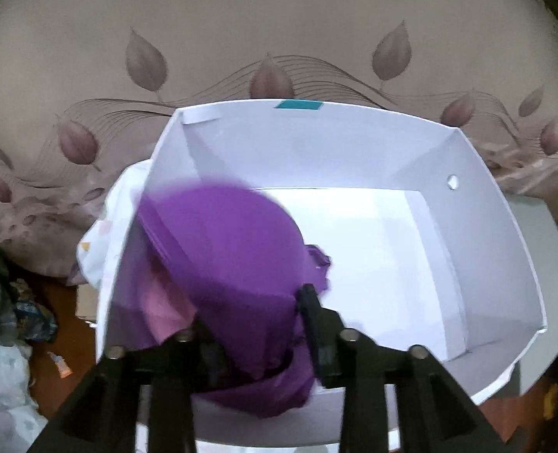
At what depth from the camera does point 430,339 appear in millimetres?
190

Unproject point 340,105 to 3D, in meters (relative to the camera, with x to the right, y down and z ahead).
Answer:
(0.056, -0.108, 0.189)

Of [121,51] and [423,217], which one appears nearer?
[121,51]

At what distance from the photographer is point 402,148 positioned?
22.6 centimetres

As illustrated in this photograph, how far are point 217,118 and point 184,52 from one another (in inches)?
4.38

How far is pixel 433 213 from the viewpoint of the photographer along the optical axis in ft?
0.869

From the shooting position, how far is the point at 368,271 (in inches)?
9.04

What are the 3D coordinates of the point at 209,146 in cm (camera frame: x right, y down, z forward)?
(-6.7, -7.9, 21.9)

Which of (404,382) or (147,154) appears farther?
(147,154)

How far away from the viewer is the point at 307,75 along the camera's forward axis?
253 millimetres

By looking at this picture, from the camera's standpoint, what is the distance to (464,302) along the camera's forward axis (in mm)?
199

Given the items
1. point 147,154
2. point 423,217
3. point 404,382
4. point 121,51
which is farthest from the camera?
point 147,154

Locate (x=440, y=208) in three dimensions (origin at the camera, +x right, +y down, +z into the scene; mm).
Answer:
(203, -23, 250)

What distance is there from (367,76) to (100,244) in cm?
46.6

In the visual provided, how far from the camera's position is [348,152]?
23.5 centimetres

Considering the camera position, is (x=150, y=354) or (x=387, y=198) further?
(x=387, y=198)

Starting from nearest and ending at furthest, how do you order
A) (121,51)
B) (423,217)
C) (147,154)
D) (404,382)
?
(404,382) → (121,51) → (423,217) → (147,154)

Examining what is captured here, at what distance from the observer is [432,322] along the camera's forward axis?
0.652 ft

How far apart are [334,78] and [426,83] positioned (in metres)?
0.135

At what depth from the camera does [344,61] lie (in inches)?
9.11

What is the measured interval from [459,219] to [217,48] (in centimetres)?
33.2

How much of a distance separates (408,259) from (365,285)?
6.5cm

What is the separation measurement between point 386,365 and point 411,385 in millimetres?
13
